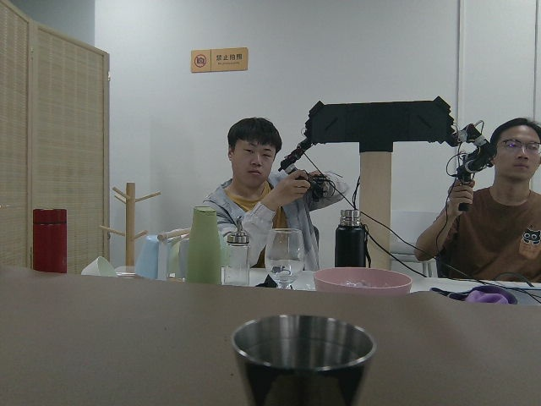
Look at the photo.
the surface at [58, 246] z distance from camera:
3 ft
distance from camera to the surface at [524, 267]:
5 ft
distance from camera to the surface at [376, 24]:
8 ft
depth to the surface at [239, 104]:
9 ft
measured depth of the surface at [508, 73]:
8 ft
depth reading for the surface at [218, 89]:
9 ft
distance from camera to the surface at [390, 13]:
8 ft
